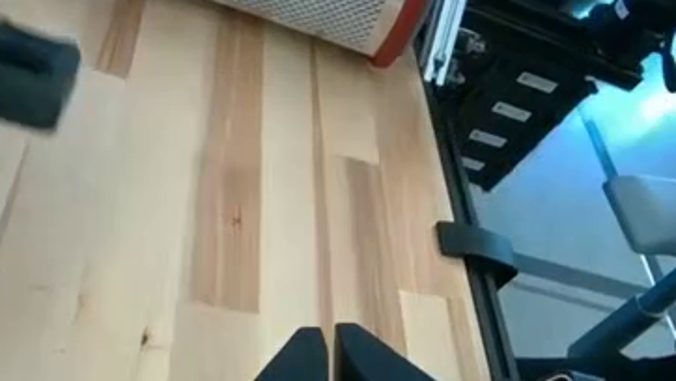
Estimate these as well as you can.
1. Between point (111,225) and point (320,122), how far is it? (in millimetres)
178 millimetres
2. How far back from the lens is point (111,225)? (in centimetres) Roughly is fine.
30 centimetres
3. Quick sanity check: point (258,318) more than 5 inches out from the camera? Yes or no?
yes
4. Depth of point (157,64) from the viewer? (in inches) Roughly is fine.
16 inches
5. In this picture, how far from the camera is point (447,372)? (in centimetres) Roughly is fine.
34 centimetres
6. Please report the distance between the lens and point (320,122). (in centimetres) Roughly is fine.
43 centimetres
